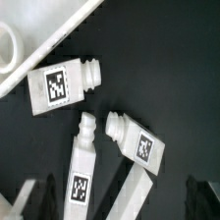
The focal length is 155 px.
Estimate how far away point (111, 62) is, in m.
0.236
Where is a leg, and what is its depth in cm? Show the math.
Position in the image: (82, 172)
Endpoints: (70, 165), (94, 168)
Span in pixels = sqrt((94 - 70)**2 + (168 - 165)**2) = 24 px
Real span ~ 3.3 cm
Distance from the camera = focal length * real span / span in pixels = 155 * 3.3 / 24 = 21.3 cm
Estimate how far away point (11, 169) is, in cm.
21.7
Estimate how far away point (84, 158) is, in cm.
21.1
